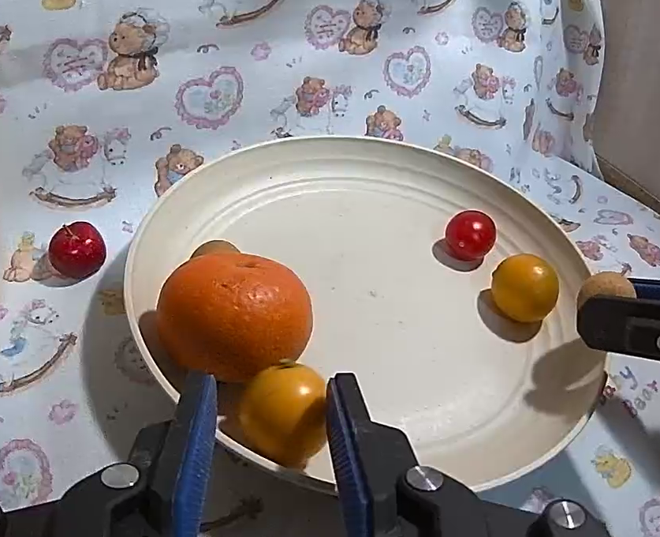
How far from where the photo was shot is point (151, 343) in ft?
0.472

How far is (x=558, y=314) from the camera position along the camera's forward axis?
19.9 centimetres

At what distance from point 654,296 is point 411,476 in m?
0.135

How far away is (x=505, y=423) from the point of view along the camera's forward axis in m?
0.161

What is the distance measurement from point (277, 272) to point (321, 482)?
0.067 meters

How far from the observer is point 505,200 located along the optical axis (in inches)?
9.47

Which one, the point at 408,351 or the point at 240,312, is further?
the point at 408,351

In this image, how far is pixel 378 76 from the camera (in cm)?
27.9

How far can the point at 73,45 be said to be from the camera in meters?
0.168

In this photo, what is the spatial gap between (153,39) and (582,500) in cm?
25.5

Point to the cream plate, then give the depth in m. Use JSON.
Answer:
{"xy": [387, 208], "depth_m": 0.247}

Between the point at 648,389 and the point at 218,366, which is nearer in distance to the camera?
the point at 218,366

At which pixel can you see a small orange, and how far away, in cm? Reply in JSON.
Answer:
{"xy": [281, 413], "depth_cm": 11.1}

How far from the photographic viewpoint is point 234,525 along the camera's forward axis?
129 mm

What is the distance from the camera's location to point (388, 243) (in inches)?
8.95

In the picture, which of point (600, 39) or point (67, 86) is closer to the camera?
point (67, 86)

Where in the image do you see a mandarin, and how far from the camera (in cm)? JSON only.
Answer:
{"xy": [235, 316], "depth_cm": 13.6}

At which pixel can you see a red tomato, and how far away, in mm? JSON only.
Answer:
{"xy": [470, 235], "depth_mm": 218}

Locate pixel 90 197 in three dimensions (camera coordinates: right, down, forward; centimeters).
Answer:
(-11.6, -3.5, 21.4)

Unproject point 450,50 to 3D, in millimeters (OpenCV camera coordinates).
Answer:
(83, -142, 291)

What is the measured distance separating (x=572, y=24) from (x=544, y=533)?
1.332 feet

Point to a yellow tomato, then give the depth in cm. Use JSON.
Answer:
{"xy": [525, 288], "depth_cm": 18.8}
